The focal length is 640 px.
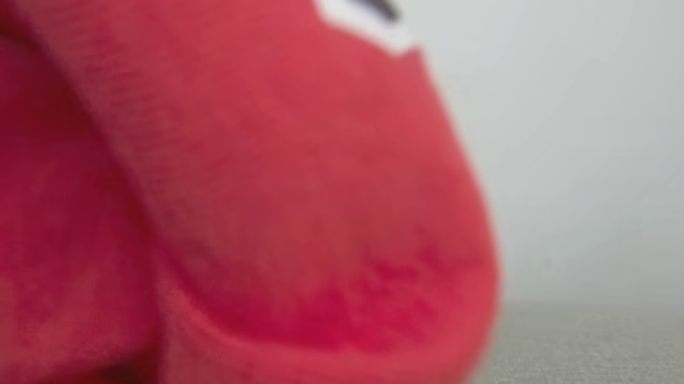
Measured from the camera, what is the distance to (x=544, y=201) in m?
0.693

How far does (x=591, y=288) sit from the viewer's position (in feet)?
2.408

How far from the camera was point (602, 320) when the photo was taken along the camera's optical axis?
0.459 metres

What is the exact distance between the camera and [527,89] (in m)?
0.646

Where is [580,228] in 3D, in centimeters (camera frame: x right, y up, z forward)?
(24.5, -3.9, 70.6)

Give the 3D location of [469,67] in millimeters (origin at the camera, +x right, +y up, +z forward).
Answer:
(119, 120, 639)

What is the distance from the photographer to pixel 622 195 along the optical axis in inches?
27.11

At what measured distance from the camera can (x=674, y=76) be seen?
0.639 meters

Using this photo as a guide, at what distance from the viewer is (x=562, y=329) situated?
0.450 m

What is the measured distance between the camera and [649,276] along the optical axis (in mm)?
726

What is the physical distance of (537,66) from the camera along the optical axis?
638 millimetres
